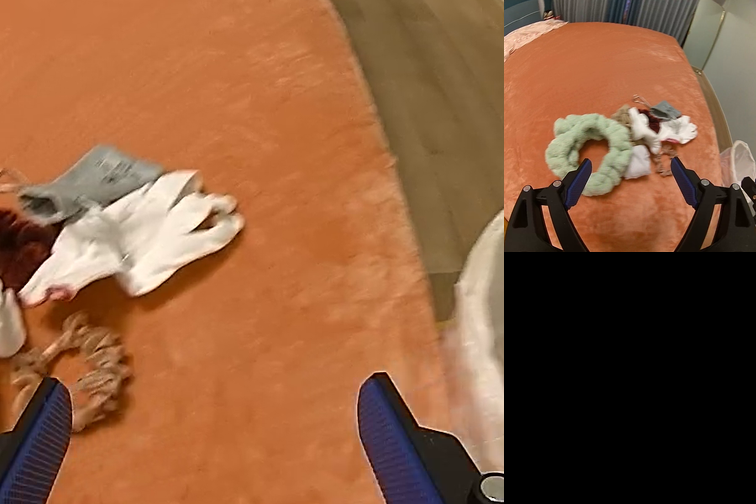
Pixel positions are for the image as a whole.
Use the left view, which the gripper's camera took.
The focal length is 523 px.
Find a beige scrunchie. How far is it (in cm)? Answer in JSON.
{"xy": [86, 365], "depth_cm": 30.9}
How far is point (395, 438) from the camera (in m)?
0.096
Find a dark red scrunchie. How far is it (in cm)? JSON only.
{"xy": [11, 238], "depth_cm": 35.0}
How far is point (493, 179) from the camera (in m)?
1.015
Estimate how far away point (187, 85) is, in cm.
45.9
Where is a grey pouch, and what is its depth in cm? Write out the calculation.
Location: (95, 184)
Edges: (25, 215), (138, 158)
Apparent size = √((138 − 25)² + (215 − 158)²) = 127 px
True size ≈ 9.8 cm
Depth = focal length × true size ÷ apparent size = 523 × 9.8 ÷ 127 = 40.4 cm
